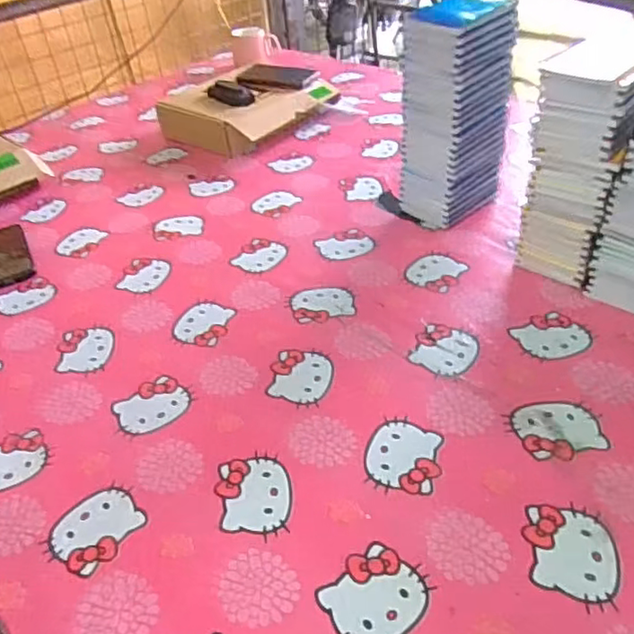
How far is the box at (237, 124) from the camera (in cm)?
123.6
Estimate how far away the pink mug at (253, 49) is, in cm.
157.3
